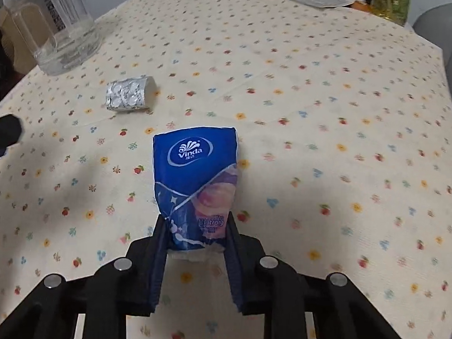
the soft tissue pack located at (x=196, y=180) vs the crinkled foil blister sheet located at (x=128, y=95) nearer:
the soft tissue pack
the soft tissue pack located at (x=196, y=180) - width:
4.5 centimeters
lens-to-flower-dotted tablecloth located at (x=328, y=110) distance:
18.4 centimeters
